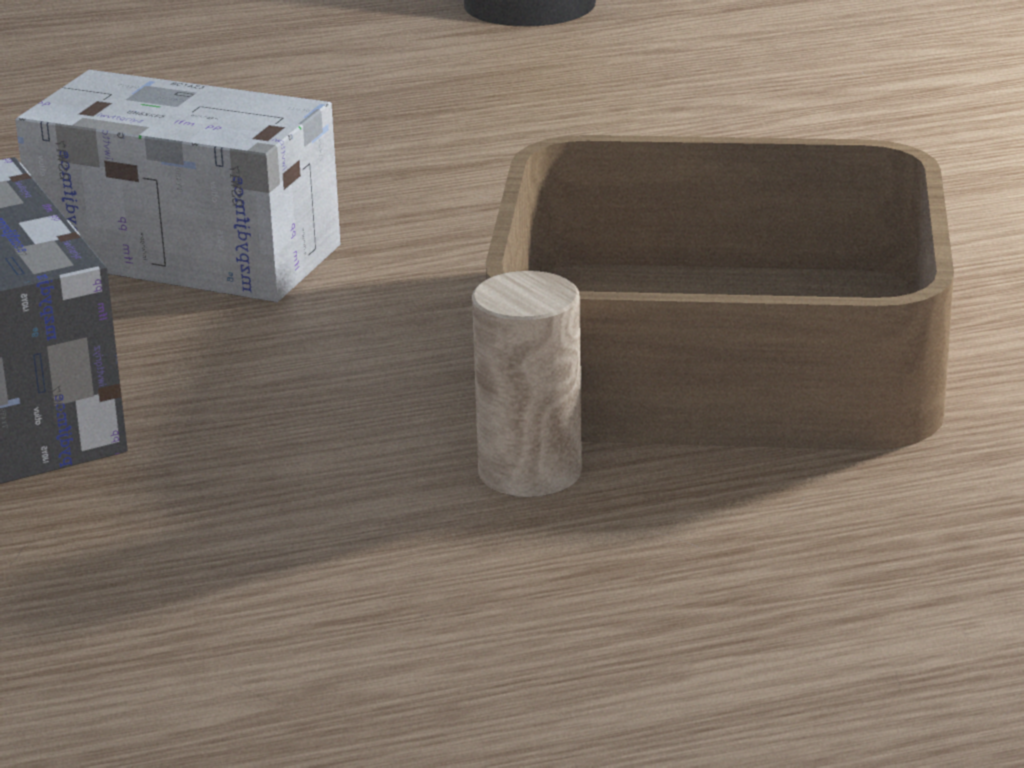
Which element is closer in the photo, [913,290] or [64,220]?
[64,220]

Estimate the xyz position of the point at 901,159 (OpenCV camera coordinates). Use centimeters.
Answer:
(16.8, -9.7, 106.5)

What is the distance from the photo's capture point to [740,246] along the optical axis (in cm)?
109.8

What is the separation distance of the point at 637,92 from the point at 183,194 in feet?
1.013

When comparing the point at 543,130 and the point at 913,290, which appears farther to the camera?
the point at 543,130

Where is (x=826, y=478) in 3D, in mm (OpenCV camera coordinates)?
(120, 36, 946)

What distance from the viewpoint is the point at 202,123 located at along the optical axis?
1088 millimetres

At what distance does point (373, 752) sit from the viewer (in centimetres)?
80.1

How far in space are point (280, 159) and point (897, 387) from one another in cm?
29.2

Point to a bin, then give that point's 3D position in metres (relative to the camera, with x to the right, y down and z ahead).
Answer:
(743,246), at (0.103, -0.061, 1.098)

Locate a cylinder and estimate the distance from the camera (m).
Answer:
[527, 383], 0.914 m

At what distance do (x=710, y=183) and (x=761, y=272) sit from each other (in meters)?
0.047

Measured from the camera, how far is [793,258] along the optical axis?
1.098 m

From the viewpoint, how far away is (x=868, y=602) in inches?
34.26

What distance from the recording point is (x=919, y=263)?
1.067 metres

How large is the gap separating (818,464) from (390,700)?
0.715 ft

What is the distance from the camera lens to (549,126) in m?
1.260

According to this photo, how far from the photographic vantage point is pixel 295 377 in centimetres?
102.8

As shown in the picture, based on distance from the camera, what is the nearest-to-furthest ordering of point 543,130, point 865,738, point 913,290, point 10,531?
point 865,738
point 10,531
point 913,290
point 543,130
